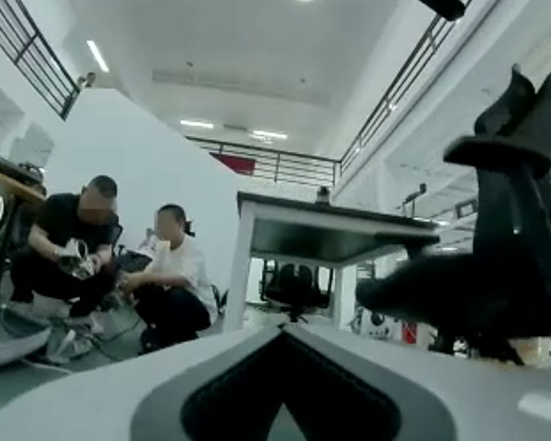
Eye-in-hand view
which nearer pixel x=282, y=425 or pixel x=218, y=287:
pixel x=282, y=425
farther one between pixel x=289, y=236 and pixel x=183, y=75:
pixel x=183, y=75
range to pixel x=314, y=13 (m):
4.60
